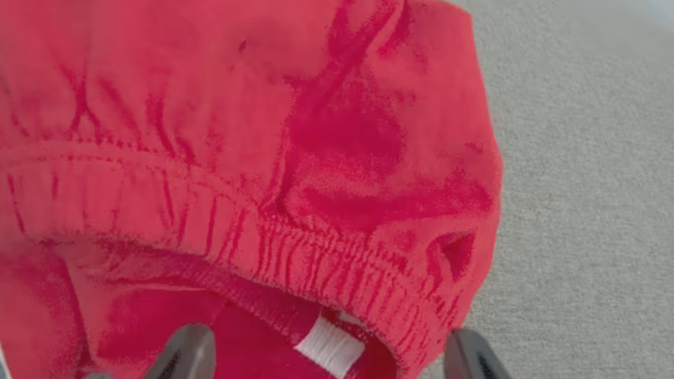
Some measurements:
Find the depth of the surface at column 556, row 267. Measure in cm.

~23.6 cm

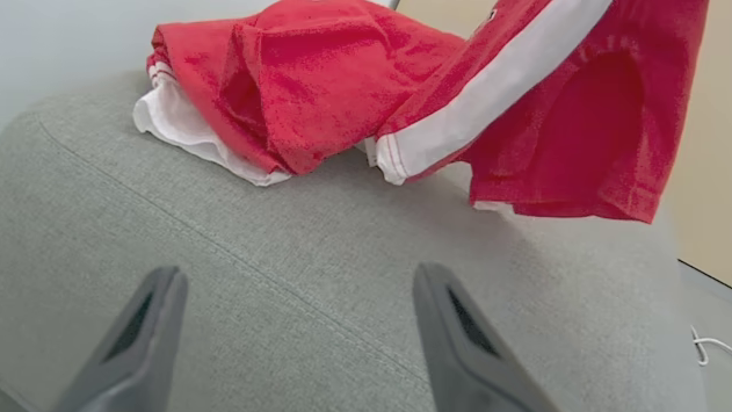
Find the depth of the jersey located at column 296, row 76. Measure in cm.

~37.0 cm

